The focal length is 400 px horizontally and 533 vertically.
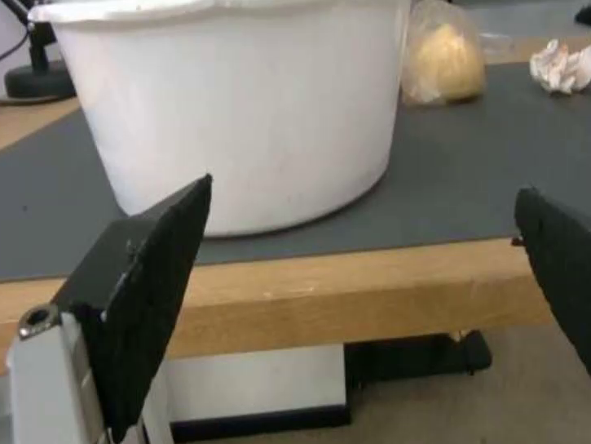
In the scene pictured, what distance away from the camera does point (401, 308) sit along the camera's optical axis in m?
0.18

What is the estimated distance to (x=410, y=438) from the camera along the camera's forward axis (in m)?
1.04

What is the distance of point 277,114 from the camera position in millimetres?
188

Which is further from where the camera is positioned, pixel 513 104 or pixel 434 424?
pixel 434 424

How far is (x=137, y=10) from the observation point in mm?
164

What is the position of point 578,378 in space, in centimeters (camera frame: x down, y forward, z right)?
(35.0, 110.8, 84.2)

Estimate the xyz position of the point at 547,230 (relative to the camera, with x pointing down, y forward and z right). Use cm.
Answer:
(0.2, 10.2, 6.9)

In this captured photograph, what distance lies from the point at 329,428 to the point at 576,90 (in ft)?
2.98

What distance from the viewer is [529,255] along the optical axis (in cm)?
11.2

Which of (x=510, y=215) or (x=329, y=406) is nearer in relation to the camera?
(x=510, y=215)

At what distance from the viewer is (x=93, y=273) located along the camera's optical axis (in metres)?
0.09

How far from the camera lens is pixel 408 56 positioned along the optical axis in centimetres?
38.4

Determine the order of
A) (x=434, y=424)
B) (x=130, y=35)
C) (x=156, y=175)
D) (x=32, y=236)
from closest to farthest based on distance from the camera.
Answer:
(x=130, y=35), (x=156, y=175), (x=32, y=236), (x=434, y=424)

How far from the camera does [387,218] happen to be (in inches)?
8.82

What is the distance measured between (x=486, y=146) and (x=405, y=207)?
0.362ft

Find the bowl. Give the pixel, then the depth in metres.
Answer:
[242,101], 0.183 metres

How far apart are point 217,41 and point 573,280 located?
14.6 cm

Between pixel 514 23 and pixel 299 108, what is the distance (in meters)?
3.27
